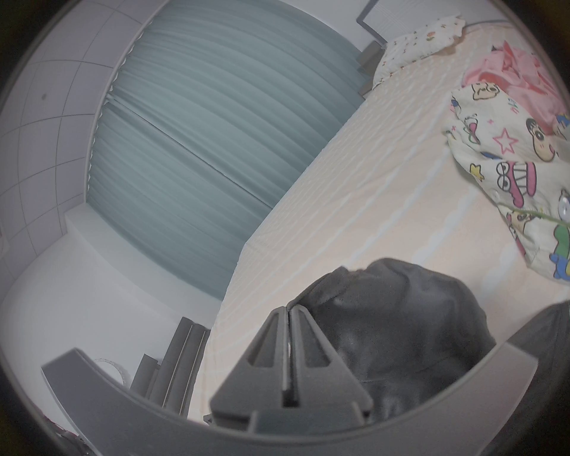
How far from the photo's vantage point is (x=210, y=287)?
6.478 feet

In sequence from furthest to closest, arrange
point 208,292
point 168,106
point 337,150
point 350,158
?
point 208,292 → point 168,106 → point 337,150 → point 350,158

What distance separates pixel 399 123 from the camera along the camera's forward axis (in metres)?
0.306

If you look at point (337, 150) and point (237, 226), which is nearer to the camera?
point (337, 150)

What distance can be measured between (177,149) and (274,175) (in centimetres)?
96.5

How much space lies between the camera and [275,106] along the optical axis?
3.502 ft

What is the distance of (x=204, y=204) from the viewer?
1.439 m

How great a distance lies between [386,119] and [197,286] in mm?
2527

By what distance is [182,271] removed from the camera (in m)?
1.810

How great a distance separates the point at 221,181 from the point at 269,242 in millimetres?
978

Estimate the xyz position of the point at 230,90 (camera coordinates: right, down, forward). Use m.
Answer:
(-0.455, -1.142, 0.975)

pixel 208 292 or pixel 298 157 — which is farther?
pixel 208 292

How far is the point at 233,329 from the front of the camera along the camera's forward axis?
43.7cm

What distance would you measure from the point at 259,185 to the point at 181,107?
1.045 meters

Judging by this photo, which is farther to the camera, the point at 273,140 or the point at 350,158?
the point at 273,140

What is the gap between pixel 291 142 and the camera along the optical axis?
1203mm

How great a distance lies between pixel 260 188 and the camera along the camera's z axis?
4.506 ft

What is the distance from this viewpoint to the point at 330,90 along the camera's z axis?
3.311ft

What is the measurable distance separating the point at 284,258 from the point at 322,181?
32.2 cm

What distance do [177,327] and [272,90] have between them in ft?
8.934

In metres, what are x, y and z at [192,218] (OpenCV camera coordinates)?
(-0.989, -0.104, 1.499)

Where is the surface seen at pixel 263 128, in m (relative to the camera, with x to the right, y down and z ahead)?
(-0.178, -0.834, 1.147)

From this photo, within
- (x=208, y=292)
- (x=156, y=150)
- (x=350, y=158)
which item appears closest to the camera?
(x=350, y=158)
